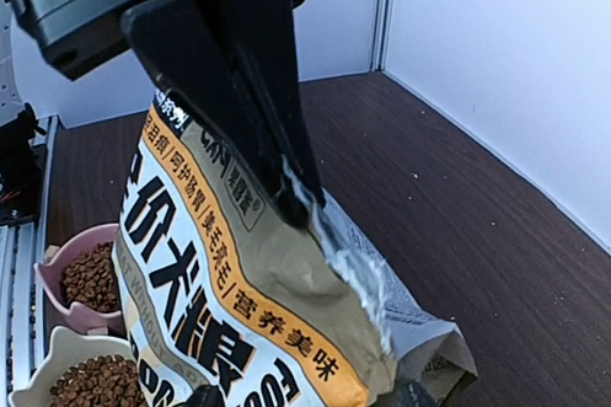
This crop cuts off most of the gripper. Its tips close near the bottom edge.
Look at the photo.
Are my fingertips within 18 centimetres of the kibble near column 97, row 397? Yes or no? Answer: no
In the photo, does the pink bowl near column 81, row 319 appear to the left of the hand? Yes or no? Answer: yes
Are my fingertips within 44 centimetres of the white bowl near column 70, row 348? Yes or no? Answer: yes
In gripper-forward terms, how far away is the pink bowl near column 81, row 319 from the tips? Answer: About 18.7 centimetres, forward only.
